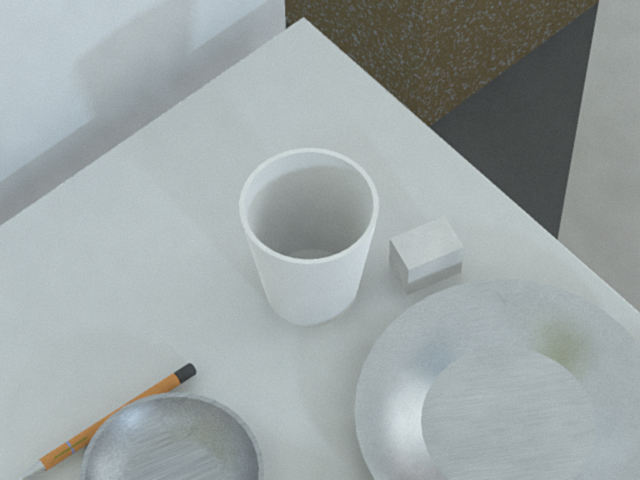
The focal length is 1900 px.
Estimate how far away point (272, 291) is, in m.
1.143
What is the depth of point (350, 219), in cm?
115.6
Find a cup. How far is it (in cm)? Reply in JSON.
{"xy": [309, 224], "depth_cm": 117.7}
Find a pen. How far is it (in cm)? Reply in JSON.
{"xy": [91, 430], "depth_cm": 112.3}
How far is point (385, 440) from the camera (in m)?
1.111
